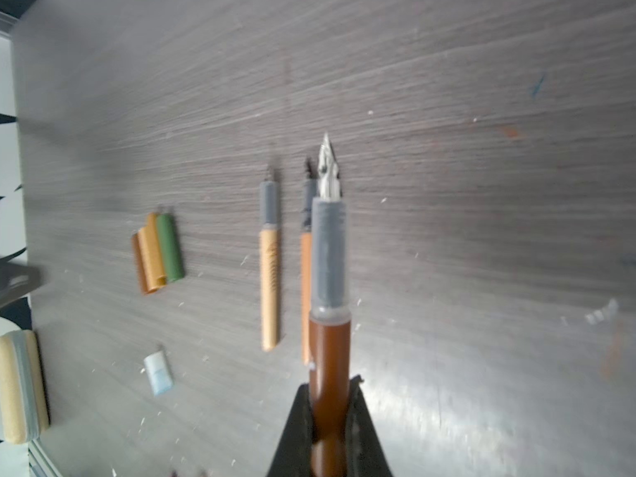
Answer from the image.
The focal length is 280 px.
> Please identify which of the brown pen seen at (330, 345) and point (100, 58) is nearest the camera.
The brown pen seen at (330, 345)
> Depth to point (136, 255), please.
0.284m
> What is the distance between the camera and point (234, 233)?
0.222m
> Estimate depth: point (20, 130).
0.515m
> How far off is point (546, 170) from whoever took this picture?
0.114m
> Work out which of point (226, 142) and point (103, 219) is closer to the camera.
Point (226, 142)
